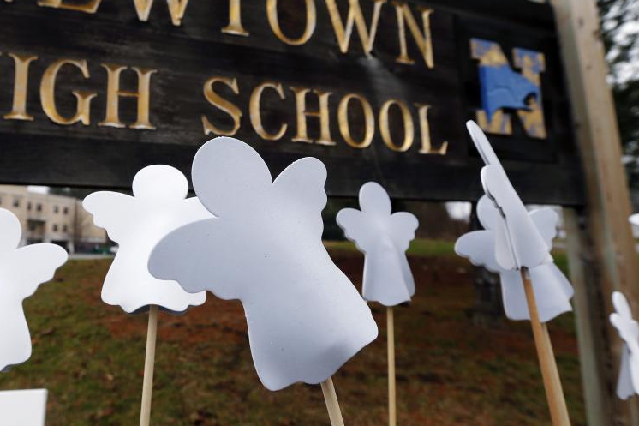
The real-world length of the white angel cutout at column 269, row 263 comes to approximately 243 mm.
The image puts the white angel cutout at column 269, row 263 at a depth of 460 mm.
